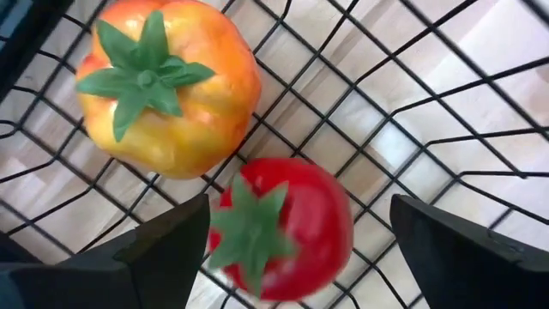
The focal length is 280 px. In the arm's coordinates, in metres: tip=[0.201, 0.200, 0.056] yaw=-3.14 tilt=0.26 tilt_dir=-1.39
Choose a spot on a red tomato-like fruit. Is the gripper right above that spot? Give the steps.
Red tomato-like fruit: pixel (287, 227)
Going straight down, the gripper lands at: (302, 201)
Error right in the picture ≈ -0.006 m
Error up in the picture ≈ -0.010 m
Picture right, in the arm's axes = (cos(yaw), sin(yaw)) = (cos(-3.14), sin(-3.14)) = (-1.000, -0.002)
Picture up, in the arm's axes = (-sin(yaw), cos(yaw)) = (0.002, -1.000)
Move = error right · picture right + error up · picture up = -0.006 · (-1.000, -0.002) + (-0.010) · (0.002, -1.000) = (0.006, 0.010) m
Goal = tip + move = (0.201, 0.200) + (0.006, 0.010) = (0.207, 0.210) m
Length of the move = √(0.006² + 0.010²) = 0.012 m
Lined up (within 0.02 m)? 0.012 < 0.02, so yes
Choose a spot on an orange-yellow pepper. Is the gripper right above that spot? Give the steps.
Orange-yellow pepper: pixel (164, 86)
Going straight down, the gripper lands at: (302, 201)
Error right in the picture ≈ -0.050 m
Error up in the picture ≈ 0.045 m
Picture right, in the arm's axes = (cos(yaw), sin(yaw)) = (cos(-3.14), sin(-3.14)) = (-1.000, -0.002)
Picture up, in the arm's axes = (-sin(yaw), cos(yaw)) = (0.002, -1.000)
Move = error right · picture right + error up · picture up = -0.050 · (-1.000, -0.002) + 0.045 · (0.002, -1.000) = (0.050, -0.045) m
Goal = tip + move = (0.201, 0.200) + (0.050, -0.045) = (0.251, 0.155) m
Length of the move = √(0.050² + (-0.045)²) = 0.067 m
Lined up (within 0.02 m)? 0.067 ≥ 0.02, so no
